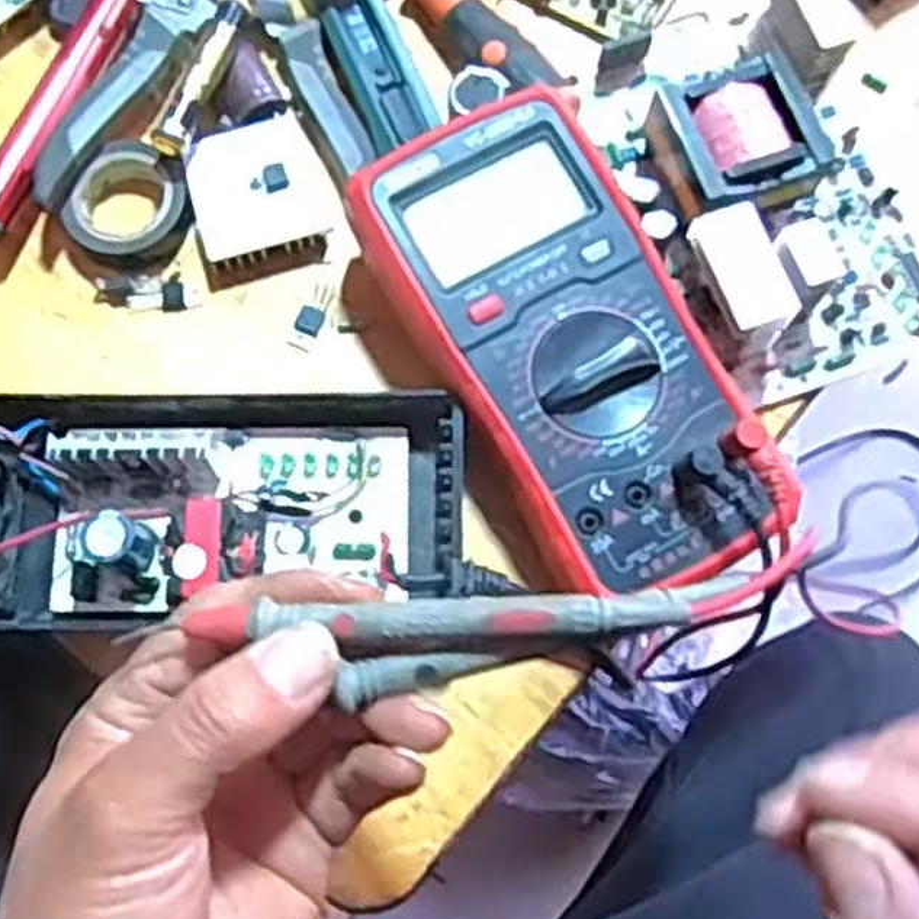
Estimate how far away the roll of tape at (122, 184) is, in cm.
45.0
